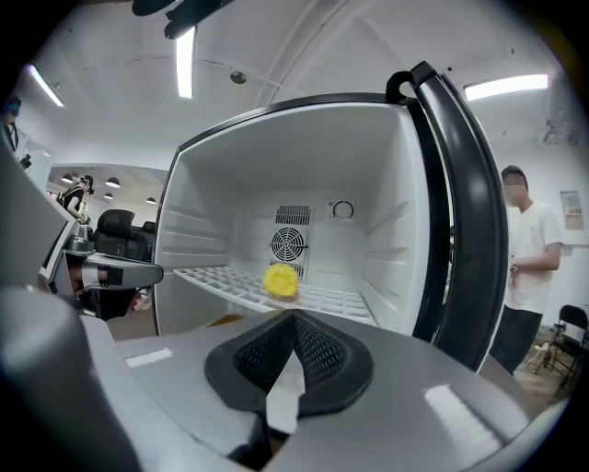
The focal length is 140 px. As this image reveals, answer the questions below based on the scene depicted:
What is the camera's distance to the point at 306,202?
34.9 cm

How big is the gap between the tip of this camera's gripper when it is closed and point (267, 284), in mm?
79

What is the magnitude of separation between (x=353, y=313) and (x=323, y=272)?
0.155 metres

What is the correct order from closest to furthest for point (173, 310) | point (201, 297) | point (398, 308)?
point (398, 308) < point (173, 310) < point (201, 297)

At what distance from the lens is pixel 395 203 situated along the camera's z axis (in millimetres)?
136

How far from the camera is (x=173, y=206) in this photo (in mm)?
225

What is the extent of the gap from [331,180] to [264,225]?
0.687 ft

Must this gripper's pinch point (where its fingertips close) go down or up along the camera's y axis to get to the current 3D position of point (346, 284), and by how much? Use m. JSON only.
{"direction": "down", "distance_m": 0.053}

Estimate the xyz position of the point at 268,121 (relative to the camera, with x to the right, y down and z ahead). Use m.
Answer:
(-0.036, -0.158, 0.156)

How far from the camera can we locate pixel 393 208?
0.142 meters

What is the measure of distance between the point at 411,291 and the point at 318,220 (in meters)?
0.260

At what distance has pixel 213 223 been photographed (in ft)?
1.070

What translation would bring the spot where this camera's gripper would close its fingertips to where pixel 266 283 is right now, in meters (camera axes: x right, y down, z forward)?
(-0.031, 0.010, 0.073)

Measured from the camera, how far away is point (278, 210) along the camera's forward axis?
0.371m

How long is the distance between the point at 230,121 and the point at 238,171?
113 millimetres

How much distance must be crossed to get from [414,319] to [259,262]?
1.132 ft

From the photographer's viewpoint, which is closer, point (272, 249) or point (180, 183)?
point (180, 183)

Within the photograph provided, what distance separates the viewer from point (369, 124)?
0.132 meters

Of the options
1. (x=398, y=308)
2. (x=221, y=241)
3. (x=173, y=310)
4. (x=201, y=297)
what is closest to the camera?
(x=398, y=308)

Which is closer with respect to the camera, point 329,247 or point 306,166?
point 306,166

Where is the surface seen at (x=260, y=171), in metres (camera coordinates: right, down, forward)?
(-0.074, -0.141, 0.281)

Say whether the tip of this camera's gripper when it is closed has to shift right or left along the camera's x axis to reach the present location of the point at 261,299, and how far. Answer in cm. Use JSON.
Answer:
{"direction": "left", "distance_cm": 3.9}

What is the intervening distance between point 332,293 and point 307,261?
9.7cm

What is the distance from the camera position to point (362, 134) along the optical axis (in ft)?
0.485

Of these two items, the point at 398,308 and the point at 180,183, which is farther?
the point at 180,183

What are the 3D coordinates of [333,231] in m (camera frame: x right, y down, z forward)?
(0.091, -0.012, 0.319)

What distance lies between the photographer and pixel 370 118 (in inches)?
4.86
